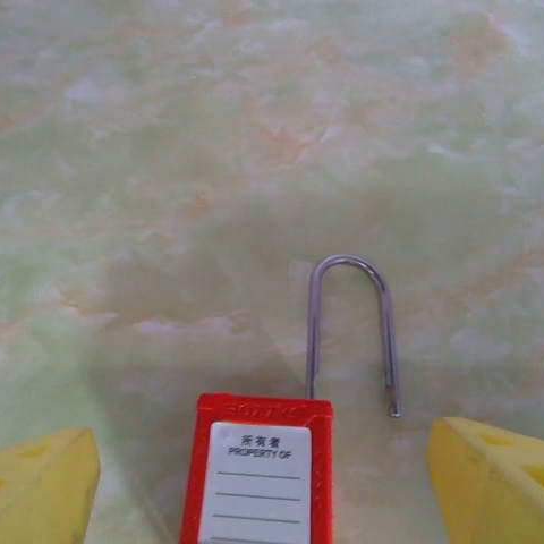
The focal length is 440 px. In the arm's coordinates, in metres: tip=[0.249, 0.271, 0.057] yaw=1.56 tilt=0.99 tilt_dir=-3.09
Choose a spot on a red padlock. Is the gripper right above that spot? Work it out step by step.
Red padlock: pixel (256, 476)
Going straight down, the gripper lands at: (271, 464)
Error right in the picture: about -0.004 m
Error up in the picture: about -0.003 m
Picture right, in the arm's axes = (cos(yaw), sin(yaw)) = (cos(1.56), sin(1.56)) = (0.011, 1.000)
Picture up, in the arm's axes = (-sin(yaw), cos(yaw)) = (-1.000, 0.011)
Move = error right * picture right + error up * picture up = -0.004 * (0.011, 1.000) + (-0.003) * (-1.000, 0.011) = (0.003, -0.004) m
Goal = tip + move = (0.249, 0.271) + (0.003, -0.004) = (0.252, 0.267) m
Length of the move = sqrt(0.003^2 + (-0.004)^2) = 0.005 m
Lined up (within 0.02 m)? 0.005 < 0.02, so yes
